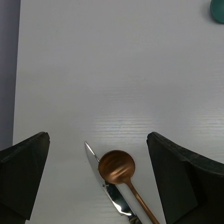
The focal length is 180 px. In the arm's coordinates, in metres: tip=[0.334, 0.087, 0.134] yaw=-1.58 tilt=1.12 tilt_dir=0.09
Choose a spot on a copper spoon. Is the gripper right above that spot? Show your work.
Copper spoon: at (116, 165)
Spot straight below the gripper: (117, 143)
Gap right in the image: about 0.000 m
Gap up in the image: about -0.030 m
Image right, in the arm's axes = (cos(yaw), sin(yaw)) = (cos(-1.58), sin(-1.58)) = (-0.009, -1.000)
Image up, in the arm's axes = (-sin(yaw), cos(yaw)) = (1.000, -0.009)
Move = gap right * image right + gap up * image up = 0.000 * (-0.009, -1.000) + (-0.030) * (1.000, -0.009) = (-0.030, 0.000) m
New position = tip + move = (0.334, 0.087) + (-0.030, 0.000) = (0.304, 0.087) m
Distance to move = sqrt((-0.030)^2 + 0.000^2) = 0.030 m
Lined up (within 0.02 m)? 0.030 >= 0.02, so no
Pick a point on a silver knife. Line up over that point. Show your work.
Silver knife: at (115, 200)
Spot straight below the gripper: (117, 143)
Gap right in the image: about -0.005 m
Gap up in the image: about -0.078 m
Image right, in the arm's axes = (cos(yaw), sin(yaw)) = (cos(-1.58), sin(-1.58)) = (-0.009, -1.000)
Image up, in the arm's axes = (-sin(yaw), cos(yaw)) = (1.000, -0.009)
Move = gap right * image right + gap up * image up = -0.005 * (-0.009, -1.000) + (-0.078) * (1.000, -0.009) = (-0.078, 0.006) m
New position = tip + move = (0.334, 0.087) + (-0.078, 0.006) = (0.256, 0.093) m
Distance to move = sqrt((-0.078)^2 + 0.006^2) = 0.078 m
Lined up to begin with (within 0.02 m)? 0.078 >= 0.02, so no
